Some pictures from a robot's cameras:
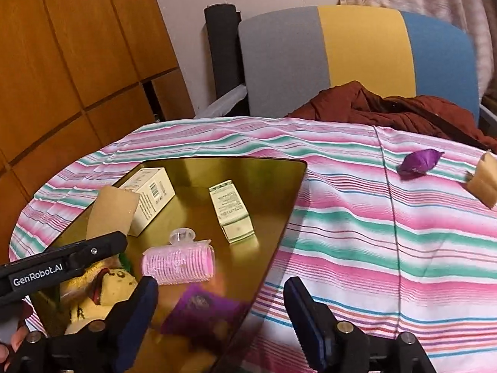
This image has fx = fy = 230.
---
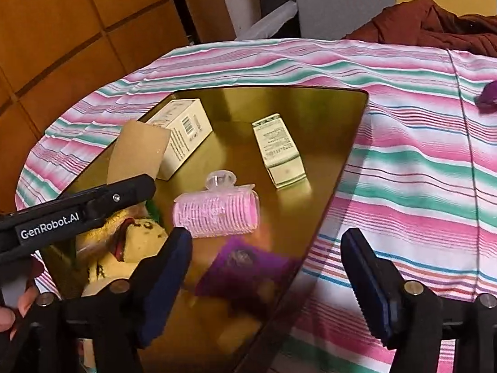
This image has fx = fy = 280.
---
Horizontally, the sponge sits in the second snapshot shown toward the left.
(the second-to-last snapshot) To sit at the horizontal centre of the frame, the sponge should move right.
